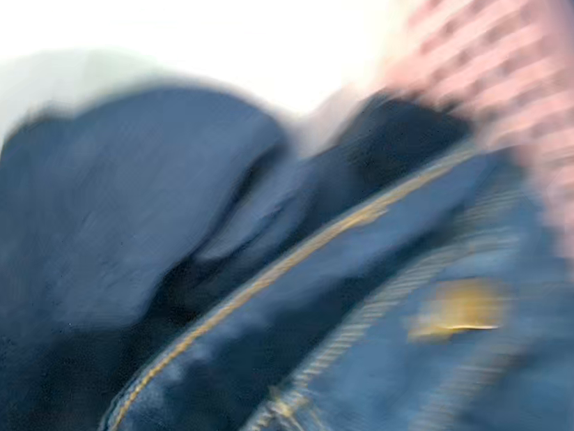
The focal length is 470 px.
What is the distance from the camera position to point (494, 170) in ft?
0.614

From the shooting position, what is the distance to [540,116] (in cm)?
20.7

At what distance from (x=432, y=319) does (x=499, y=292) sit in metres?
0.030

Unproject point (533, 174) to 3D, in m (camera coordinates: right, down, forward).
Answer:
(0.083, -0.012, 0.196)

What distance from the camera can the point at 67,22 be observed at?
199 mm

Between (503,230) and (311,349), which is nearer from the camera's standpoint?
(311,349)

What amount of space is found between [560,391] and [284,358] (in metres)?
0.105

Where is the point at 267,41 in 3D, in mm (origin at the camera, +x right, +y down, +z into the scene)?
(-13, -83, 257)

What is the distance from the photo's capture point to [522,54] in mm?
209

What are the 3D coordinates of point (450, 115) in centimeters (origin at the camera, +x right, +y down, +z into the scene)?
(6.0, -3.5, 21.0)

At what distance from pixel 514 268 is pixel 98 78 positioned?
0.581 feet

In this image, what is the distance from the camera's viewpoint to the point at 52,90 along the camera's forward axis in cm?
18.8

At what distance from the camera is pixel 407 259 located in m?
0.165

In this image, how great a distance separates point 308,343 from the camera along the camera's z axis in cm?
14.3

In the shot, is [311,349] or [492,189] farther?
[492,189]

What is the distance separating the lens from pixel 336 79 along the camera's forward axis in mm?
274

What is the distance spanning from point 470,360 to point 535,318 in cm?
3.3

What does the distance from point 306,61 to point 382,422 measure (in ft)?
0.592

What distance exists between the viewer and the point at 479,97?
215mm

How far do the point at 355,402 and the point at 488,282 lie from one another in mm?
66
